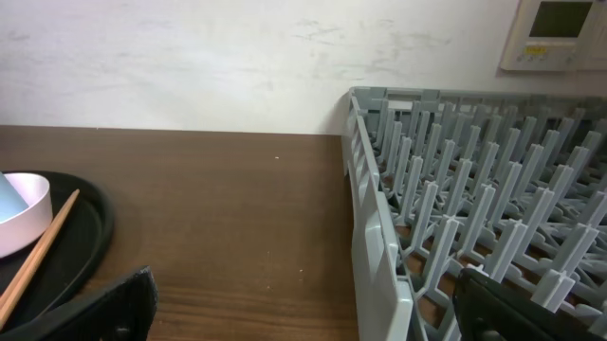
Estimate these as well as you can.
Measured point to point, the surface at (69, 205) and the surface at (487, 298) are 45.1 centimeters apart.
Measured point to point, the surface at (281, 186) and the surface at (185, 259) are 17.7 centimeters apart.
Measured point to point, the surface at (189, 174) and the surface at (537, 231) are 47.5 centimeters apart.
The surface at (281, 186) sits 45.9 centimeters from the camera.
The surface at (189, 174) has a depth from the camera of 48.5 centimeters.
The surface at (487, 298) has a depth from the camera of 7.9 centimeters.
